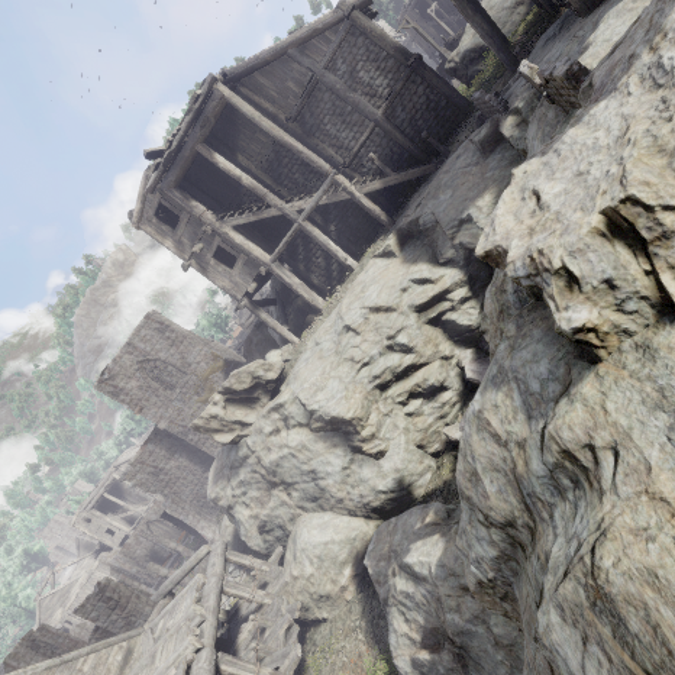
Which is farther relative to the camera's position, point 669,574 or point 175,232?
point 175,232

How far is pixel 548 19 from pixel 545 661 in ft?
60.7

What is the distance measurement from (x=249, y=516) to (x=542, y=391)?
1864cm

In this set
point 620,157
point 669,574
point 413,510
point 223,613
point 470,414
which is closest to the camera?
point 669,574

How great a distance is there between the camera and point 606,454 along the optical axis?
241cm

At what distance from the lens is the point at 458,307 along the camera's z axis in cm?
1526

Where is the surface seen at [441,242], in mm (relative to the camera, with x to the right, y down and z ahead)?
(3598, -3253, 15660)

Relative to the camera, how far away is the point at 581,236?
279 centimetres

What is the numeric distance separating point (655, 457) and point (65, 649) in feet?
123

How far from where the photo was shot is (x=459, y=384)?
49.9 feet

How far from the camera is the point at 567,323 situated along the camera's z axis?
9.02ft

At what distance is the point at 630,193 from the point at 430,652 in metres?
9.26

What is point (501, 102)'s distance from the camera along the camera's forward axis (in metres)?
12.7

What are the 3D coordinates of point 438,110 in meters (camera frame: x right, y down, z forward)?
(4.22, -9.36, 18.94)

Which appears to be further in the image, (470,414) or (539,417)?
(470,414)

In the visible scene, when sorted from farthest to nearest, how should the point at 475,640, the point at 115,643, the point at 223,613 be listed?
the point at 223,613
the point at 115,643
the point at 475,640

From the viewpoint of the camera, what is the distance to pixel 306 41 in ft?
61.6

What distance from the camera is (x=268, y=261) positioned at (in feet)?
66.7

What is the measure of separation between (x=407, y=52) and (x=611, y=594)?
67.0 ft

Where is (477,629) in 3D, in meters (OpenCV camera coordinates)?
(2.31, 4.80, 7.34)

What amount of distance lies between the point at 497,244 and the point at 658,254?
4.56ft

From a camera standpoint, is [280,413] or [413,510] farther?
[280,413]

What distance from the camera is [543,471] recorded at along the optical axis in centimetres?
297
